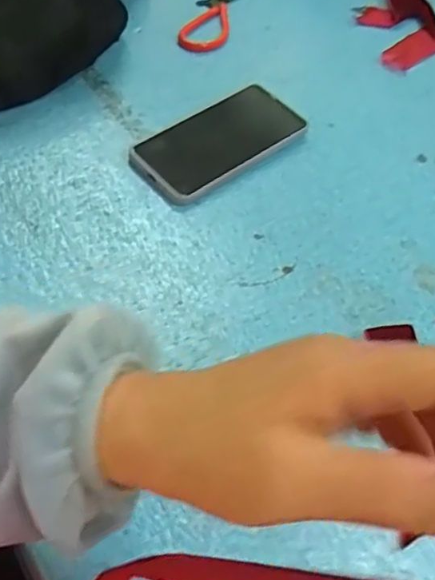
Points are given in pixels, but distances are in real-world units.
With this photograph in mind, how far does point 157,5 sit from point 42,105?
21.5cm

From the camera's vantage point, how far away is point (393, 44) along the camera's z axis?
27.78 inches

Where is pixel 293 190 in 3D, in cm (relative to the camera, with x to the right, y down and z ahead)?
(6.6, -8.9, 55.3)

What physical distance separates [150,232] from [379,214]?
0.20 meters

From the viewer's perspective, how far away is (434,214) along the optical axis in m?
0.57

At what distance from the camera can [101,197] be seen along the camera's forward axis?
1.689ft

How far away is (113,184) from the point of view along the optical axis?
525 millimetres

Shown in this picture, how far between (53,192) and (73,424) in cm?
32.3

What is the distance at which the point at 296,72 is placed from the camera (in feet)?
2.09

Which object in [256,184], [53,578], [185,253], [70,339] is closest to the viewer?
[70,339]

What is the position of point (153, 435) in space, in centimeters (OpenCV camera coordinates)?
(-2.3, 5.1, 21.9)

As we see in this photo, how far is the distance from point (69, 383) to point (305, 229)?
345mm

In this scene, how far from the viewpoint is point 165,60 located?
627mm

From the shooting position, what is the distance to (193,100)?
588mm

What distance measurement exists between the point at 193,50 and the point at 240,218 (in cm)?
23.0

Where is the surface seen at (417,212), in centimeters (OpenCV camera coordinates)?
(17.3, -7.0, 56.4)

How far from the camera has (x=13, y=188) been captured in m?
0.50

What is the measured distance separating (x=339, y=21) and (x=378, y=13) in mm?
47

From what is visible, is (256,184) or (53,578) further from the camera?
(256,184)

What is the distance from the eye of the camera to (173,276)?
48.2 centimetres

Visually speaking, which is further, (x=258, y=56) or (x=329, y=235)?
(x=258, y=56)

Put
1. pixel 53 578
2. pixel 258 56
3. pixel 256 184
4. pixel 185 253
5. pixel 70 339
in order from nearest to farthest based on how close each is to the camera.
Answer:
pixel 70 339 → pixel 53 578 → pixel 185 253 → pixel 256 184 → pixel 258 56
